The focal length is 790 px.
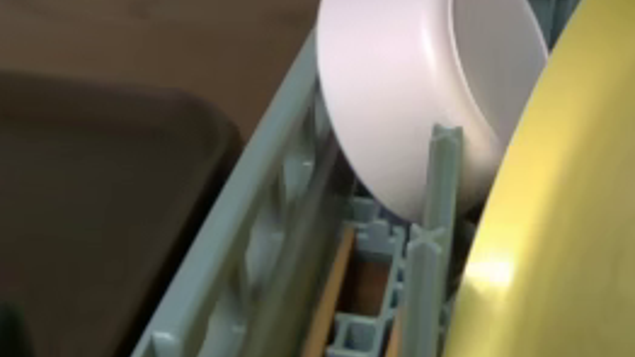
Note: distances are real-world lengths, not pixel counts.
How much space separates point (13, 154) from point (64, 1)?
0.582ft

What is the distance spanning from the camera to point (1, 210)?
1.250 ft

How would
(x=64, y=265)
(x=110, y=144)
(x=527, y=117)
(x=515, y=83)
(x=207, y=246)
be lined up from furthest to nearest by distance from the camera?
(x=110, y=144), (x=64, y=265), (x=515, y=83), (x=527, y=117), (x=207, y=246)

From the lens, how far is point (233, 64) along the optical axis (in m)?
0.48

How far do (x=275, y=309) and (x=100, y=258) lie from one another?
123 mm

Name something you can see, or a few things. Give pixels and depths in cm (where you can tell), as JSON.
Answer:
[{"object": "rack wall", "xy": [219, 297]}, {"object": "white bowl", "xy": [425, 66], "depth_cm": 27.3}]

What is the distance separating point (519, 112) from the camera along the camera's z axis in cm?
29.9

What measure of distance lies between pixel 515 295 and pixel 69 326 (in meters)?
0.17

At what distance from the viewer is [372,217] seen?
1.147 feet

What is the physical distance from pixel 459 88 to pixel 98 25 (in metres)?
0.33

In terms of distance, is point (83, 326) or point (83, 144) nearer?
point (83, 326)

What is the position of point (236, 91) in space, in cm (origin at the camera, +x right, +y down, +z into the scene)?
(-4.5, -5.1, 45.7)

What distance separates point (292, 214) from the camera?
0.28 m

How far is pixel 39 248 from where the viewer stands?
359 mm

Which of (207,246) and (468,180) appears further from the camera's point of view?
(468,180)

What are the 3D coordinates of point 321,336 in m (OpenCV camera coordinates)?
(0.002, 0.055, 0.293)

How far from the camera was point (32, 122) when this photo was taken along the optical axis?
0.43 m

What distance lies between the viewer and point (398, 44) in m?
0.28
